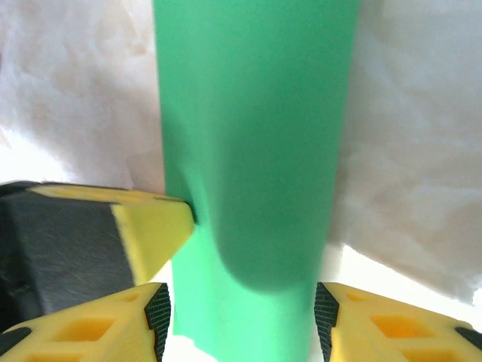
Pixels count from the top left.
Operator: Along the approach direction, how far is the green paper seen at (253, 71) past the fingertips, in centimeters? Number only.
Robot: 4.0
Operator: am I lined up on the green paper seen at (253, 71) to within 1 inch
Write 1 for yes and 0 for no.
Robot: 0
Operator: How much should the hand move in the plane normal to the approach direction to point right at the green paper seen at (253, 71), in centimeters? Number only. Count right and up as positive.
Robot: (0.4, 6.3)
